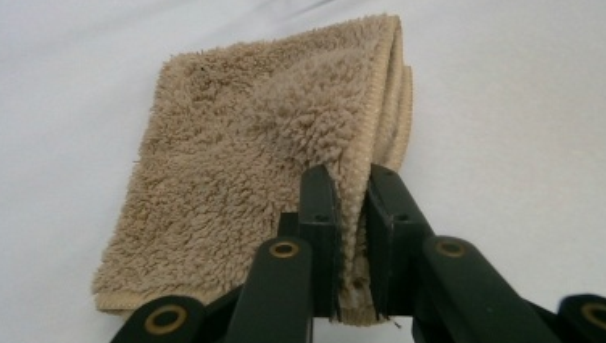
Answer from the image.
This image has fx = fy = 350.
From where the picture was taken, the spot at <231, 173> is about 13.6 cm away.
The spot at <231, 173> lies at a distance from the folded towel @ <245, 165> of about 0.7 cm.
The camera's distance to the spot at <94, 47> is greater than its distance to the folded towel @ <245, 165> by 7.5 cm.
